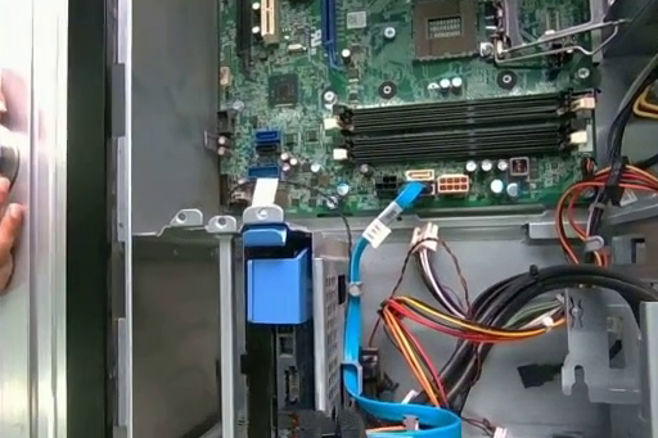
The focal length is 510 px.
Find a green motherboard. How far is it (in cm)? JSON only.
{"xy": [369, 34], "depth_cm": 34.8}
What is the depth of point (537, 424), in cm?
32.6
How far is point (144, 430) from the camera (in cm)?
25.2
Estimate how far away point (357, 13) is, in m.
0.351
